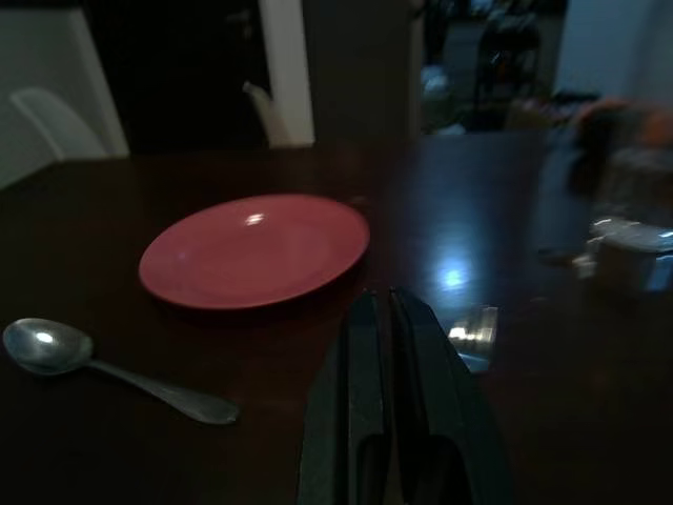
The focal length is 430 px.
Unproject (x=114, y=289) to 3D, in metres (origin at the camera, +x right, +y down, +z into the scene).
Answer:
(-0.186, 0.036, 0.360)

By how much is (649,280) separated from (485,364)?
0.146m

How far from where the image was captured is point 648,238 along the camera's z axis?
0.289 m

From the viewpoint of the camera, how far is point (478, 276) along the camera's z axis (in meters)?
0.328

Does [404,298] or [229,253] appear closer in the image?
[404,298]

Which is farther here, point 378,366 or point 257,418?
point 257,418

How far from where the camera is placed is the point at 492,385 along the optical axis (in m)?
0.234

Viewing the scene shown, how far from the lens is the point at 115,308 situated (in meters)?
0.335

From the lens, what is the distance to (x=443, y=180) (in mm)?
511

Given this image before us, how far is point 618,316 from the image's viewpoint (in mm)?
275

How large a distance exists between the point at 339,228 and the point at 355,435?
32.5 cm

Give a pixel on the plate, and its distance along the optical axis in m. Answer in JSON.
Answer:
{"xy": [257, 249], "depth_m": 0.387}

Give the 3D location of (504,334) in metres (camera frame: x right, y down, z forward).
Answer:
(0.105, 0.055, 0.268)

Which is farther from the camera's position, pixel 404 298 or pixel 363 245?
pixel 363 245

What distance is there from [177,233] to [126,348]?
14.2 centimetres

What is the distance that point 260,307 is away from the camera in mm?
289

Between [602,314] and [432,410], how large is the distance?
0.862 ft

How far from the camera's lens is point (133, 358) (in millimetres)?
278
